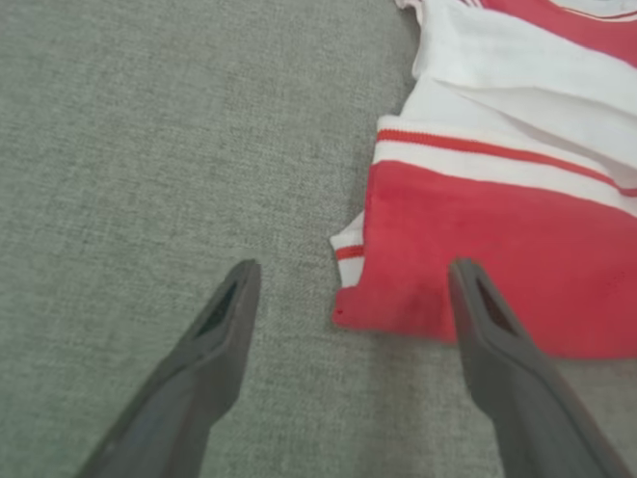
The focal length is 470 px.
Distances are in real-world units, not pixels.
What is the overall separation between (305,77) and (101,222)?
89mm

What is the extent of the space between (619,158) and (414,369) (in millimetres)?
100

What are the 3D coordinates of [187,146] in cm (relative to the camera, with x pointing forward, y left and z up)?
(14.4, 3.9, 2.7)

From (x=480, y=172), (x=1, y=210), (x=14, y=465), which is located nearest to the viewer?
(x=14, y=465)

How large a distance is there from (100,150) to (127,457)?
0.10 m

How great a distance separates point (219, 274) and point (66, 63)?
8.6cm

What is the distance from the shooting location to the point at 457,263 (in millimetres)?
105

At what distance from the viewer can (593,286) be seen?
132 millimetres

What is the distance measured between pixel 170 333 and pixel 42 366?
0.090 ft

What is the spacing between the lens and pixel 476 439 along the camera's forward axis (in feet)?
0.38

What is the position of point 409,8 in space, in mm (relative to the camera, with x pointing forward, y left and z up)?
(224, -43, 109)

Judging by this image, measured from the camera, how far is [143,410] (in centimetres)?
7.2

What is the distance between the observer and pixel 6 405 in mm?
100

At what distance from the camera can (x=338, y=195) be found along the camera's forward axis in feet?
0.48

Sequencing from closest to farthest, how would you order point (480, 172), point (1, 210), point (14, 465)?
point (14, 465)
point (1, 210)
point (480, 172)

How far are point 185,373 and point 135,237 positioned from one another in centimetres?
5.7

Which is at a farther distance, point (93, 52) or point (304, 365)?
point (93, 52)

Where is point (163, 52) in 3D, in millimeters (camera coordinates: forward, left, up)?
(163, 52, 63)

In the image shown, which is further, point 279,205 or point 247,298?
point 279,205

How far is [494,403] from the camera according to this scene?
0.08 meters

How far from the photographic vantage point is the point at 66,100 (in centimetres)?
14.3

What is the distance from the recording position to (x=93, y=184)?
0.428 ft

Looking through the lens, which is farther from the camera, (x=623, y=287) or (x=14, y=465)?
(x=623, y=287)
